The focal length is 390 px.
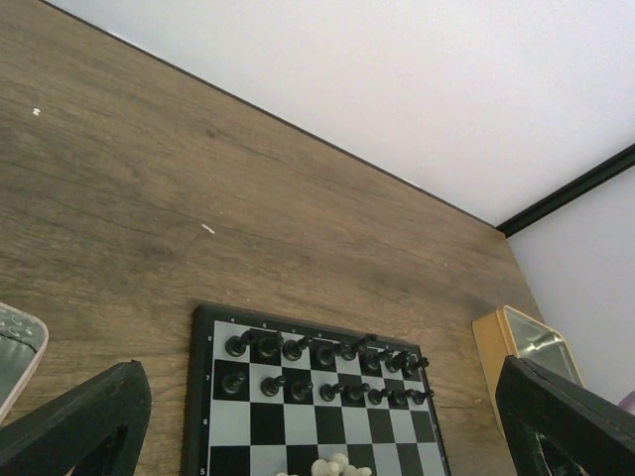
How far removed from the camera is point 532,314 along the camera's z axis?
0.778m

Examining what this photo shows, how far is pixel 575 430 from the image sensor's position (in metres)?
0.067

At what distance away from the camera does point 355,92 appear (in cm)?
60.0

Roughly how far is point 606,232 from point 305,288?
0.713m

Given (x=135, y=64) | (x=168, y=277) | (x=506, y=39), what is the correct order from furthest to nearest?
1. (x=506, y=39)
2. (x=135, y=64)
3. (x=168, y=277)

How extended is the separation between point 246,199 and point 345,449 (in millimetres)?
280

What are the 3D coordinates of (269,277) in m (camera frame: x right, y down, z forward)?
(-0.055, 0.038, 0.413)

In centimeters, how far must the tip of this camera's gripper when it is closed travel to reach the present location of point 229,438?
23.1

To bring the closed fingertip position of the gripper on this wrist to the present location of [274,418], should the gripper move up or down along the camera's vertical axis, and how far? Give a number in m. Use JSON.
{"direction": "down", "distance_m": 0.110}

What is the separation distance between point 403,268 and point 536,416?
0.507m

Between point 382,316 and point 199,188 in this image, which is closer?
point 199,188

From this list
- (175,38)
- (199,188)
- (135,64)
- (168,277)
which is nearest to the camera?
(168,277)

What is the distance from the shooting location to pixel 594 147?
770 millimetres

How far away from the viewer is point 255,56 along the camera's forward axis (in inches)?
20.97

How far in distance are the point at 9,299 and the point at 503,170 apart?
81.4 cm

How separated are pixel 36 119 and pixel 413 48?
46.9 cm

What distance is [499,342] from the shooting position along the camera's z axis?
562 millimetres

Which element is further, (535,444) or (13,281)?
(13,281)

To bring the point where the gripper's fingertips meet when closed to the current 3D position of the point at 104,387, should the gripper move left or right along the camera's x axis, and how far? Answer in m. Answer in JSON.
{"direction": "left", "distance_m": 0.045}

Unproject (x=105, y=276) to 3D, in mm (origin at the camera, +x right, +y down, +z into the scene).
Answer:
(-172, 28, 308)

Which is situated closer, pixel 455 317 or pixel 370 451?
pixel 370 451

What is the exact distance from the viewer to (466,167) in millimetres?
772

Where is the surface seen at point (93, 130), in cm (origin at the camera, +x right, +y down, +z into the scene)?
(-22.1, -10.8, 37.4)

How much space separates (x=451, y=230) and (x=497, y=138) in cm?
18.9

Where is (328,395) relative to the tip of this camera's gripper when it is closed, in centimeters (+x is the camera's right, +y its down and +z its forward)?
(0.6, 10.4, 25.4)

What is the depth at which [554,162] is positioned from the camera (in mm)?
791

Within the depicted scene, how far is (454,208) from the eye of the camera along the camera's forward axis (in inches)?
34.49
